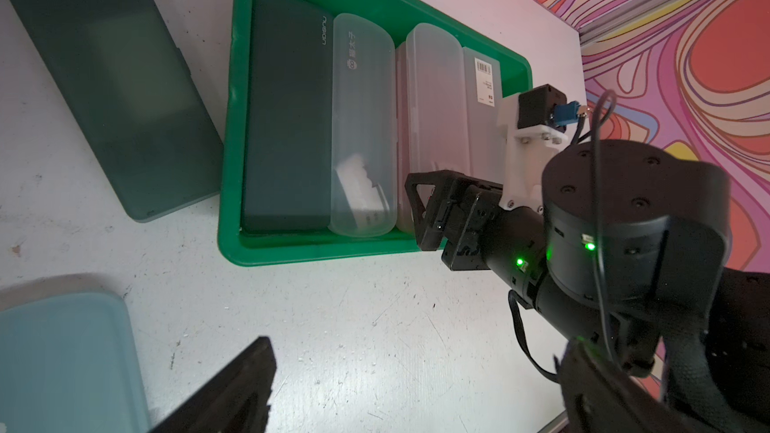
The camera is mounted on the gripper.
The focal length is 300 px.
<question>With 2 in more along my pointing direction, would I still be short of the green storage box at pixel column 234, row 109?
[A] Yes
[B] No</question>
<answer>A</answer>
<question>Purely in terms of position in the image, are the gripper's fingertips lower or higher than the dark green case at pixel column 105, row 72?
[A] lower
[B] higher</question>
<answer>A</answer>
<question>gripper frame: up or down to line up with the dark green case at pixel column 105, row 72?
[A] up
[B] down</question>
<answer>A</answer>
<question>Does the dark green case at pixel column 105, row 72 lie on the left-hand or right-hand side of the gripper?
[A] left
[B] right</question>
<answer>A</answer>
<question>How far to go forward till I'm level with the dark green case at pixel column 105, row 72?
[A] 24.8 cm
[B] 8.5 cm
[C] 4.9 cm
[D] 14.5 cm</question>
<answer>D</answer>
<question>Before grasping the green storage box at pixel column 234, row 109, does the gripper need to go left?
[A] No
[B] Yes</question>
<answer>B</answer>
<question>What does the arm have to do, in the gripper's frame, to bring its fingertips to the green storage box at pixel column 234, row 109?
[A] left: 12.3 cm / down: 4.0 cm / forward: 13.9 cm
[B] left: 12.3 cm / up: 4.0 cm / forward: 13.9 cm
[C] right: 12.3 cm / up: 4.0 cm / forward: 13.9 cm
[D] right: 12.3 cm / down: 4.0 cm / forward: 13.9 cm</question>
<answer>B</answer>
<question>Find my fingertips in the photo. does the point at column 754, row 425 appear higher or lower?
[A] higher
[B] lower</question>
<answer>B</answer>
